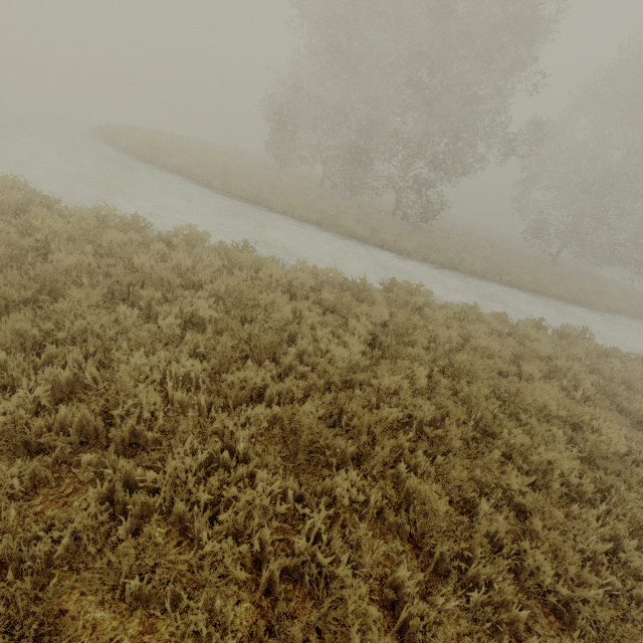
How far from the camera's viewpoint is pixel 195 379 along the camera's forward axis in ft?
14.1

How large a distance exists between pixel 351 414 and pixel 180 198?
491 inches

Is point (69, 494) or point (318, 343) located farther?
point (318, 343)

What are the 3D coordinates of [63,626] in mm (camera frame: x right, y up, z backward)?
(-1746, -2065, -2178)

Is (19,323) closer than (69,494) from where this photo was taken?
No

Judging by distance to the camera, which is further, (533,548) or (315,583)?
(533,548)

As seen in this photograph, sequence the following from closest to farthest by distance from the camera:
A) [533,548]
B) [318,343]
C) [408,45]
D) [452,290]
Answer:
1. [533,548]
2. [318,343]
3. [452,290]
4. [408,45]

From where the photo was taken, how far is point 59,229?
607cm

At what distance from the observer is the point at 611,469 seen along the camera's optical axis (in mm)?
4816

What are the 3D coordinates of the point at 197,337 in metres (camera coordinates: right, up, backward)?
(-1.82, -0.23, -4.71)

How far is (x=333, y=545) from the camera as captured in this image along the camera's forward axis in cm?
279

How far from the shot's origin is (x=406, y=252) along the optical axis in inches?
637

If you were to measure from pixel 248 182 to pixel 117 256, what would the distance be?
1330cm

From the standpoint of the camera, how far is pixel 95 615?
227 cm

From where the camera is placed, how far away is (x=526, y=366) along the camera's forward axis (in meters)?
7.13

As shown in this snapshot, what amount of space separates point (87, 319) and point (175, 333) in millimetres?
1169

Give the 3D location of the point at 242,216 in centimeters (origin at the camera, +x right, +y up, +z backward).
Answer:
(-334, 445, -1363)

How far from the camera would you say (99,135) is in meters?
19.8

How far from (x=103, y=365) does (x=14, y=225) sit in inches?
182

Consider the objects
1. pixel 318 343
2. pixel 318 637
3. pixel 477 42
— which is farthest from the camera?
pixel 477 42

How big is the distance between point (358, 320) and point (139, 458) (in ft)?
16.3

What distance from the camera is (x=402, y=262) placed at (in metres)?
14.9
